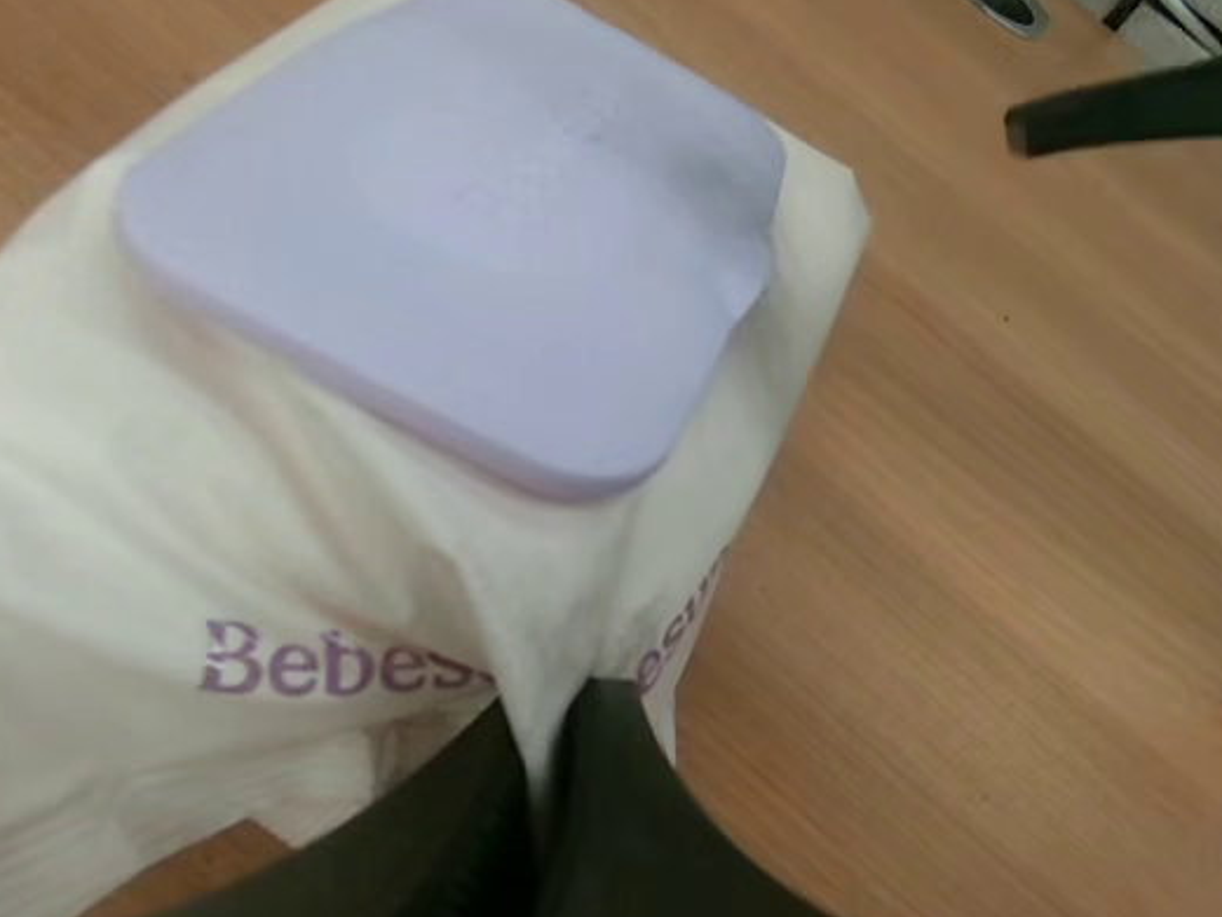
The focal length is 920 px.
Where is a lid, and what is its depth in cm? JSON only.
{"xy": [458, 221], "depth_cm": 12.6}
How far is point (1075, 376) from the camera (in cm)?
32.5
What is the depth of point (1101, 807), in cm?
22.3
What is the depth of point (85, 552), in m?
0.105
